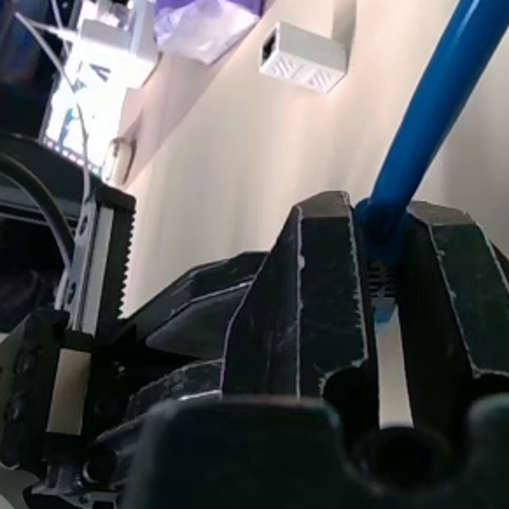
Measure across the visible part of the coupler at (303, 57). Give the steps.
Real size ≈ 2.4 cm
Edges: (295, 83), (312, 32)
Apparent size = √((312 - 295)² + (83 - 32)²) = 54 px
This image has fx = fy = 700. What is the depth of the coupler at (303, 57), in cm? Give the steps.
Depth = focal length × real size / apparent size = 700 × 2.4 / 54 = 31.1 cm
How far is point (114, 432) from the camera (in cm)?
15.9
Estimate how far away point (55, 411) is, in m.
0.156
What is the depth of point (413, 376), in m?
0.086
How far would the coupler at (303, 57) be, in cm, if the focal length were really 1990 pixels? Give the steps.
Depth = focal length × real size / apparent size = 1990 × 2.4 / 54 = 88.4 cm
